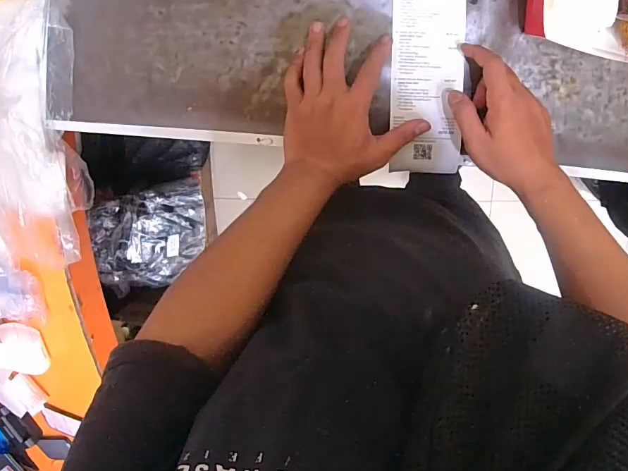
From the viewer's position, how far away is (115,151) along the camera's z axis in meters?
1.264

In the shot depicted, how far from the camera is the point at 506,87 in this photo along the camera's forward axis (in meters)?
0.369

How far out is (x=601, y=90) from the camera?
0.409 metres

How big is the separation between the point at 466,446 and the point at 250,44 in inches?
16.76

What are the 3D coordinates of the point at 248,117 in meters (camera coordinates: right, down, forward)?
(-0.075, -0.130, 0.472)

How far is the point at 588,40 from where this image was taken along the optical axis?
1.264 feet

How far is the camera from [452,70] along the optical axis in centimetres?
42.4

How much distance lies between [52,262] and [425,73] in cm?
56.3

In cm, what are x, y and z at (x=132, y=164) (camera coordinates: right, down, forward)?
(-56.6, -19.8, 125.0)

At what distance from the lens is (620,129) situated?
42.5 centimetres

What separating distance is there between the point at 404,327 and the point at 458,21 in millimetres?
326

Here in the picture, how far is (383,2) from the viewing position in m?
0.403

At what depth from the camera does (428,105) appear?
443 millimetres

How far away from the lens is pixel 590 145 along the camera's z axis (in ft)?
1.441

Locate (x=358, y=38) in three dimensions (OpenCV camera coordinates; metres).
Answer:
(0.043, -0.206, 0.423)

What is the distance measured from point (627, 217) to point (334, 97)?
101.5 centimetres
